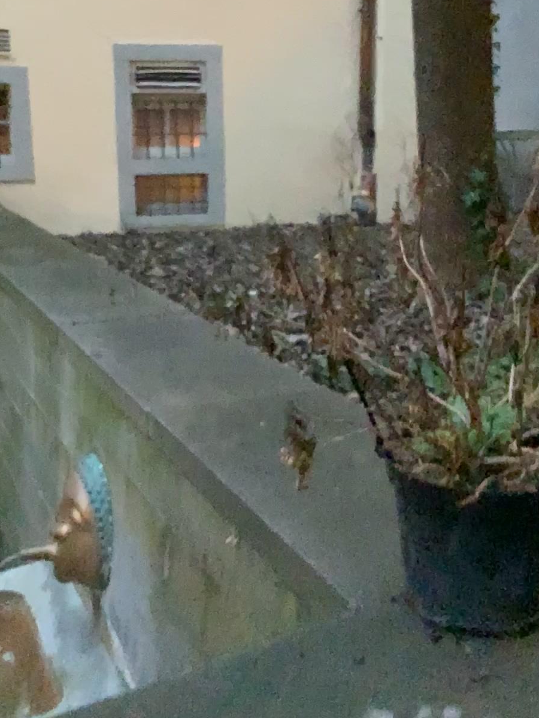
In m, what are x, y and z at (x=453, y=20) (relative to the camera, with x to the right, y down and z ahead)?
(0.76, -1.40, 3.89)

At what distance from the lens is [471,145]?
13.4ft

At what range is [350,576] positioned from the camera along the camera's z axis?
1.50 meters

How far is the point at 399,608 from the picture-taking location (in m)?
1.41

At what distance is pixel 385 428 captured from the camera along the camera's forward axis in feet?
4.51

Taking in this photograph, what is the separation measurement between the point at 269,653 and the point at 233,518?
566 mm

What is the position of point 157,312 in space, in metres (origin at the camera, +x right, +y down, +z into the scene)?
(-0.38, -0.16, 3.23)

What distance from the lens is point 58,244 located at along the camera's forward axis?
457cm

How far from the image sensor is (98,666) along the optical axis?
2.68 meters

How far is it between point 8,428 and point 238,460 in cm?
244

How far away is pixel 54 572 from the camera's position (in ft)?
9.66

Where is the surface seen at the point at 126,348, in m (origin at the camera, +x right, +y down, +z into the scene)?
(-0.42, -0.03, 2.81)

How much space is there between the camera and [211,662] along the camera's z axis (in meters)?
1.88

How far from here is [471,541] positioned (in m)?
1.29
